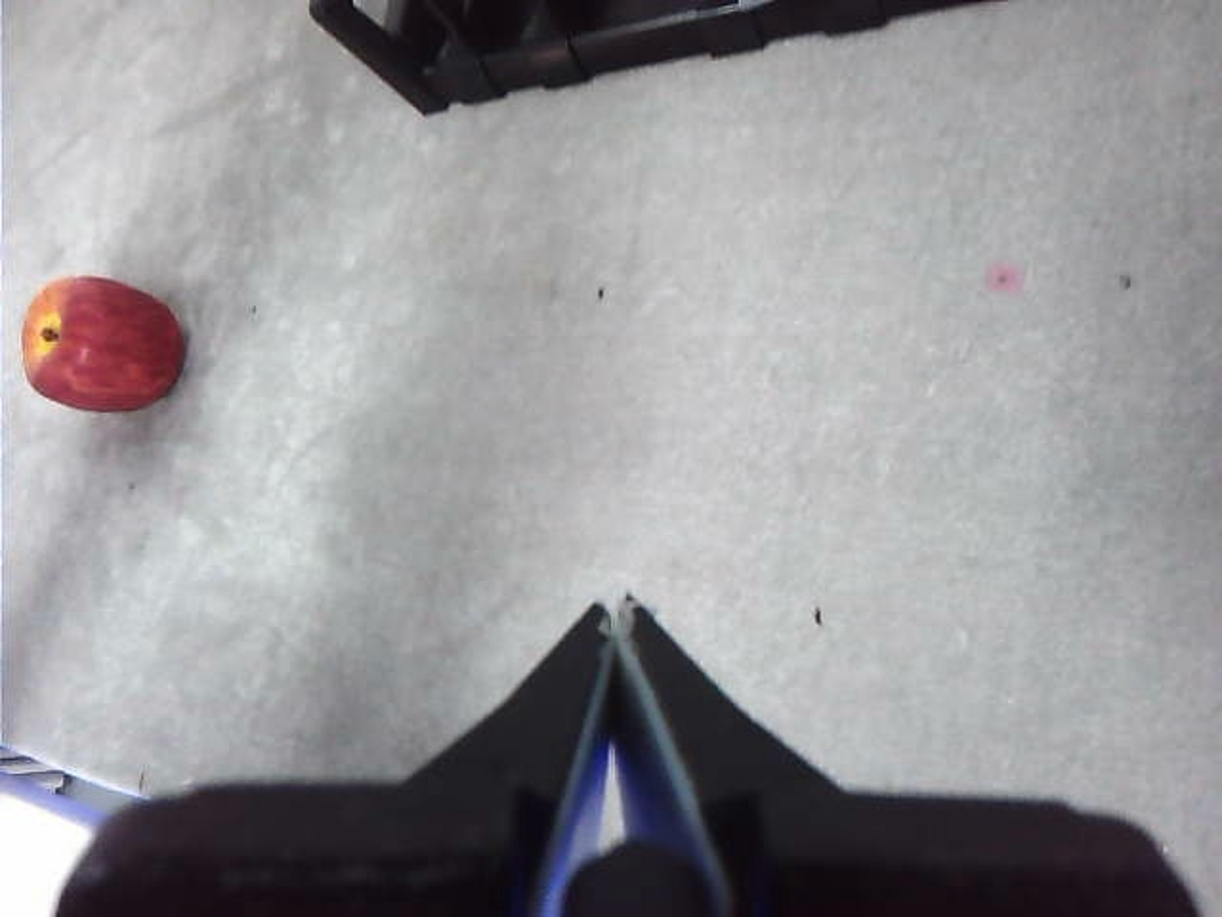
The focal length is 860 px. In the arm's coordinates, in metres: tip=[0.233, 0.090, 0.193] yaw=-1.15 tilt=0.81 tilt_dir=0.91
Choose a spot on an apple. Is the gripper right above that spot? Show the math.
Apple: at (104, 348)
Spot straight below the gripper: (866, 692)
Gap right in the image ≈ -0.357 m
Gap up in the image ≈ 0.172 m
Image right, in the arm's axes = (cos(yaw), sin(yaw)) = (cos(-1.15), sin(-1.15)) = (0.408, -0.913)
Image up, in the arm's axes = (-sin(yaw), cos(yaw)) = (0.913, 0.408)
Move = gap right * image right + gap up * image up = -0.357 * (0.408, -0.913) + 0.172 * (0.913, 0.408) = (0.011, 0.396) m
Goal = tip + move = (0.233, 0.090) + (0.011, 0.396) = (0.244, 0.486) m
Distance to move = sqrt(0.011^2 + 0.396^2) = 0.396 m
Lined up (within 0.02 m)? 0.396 >= 0.02, so no
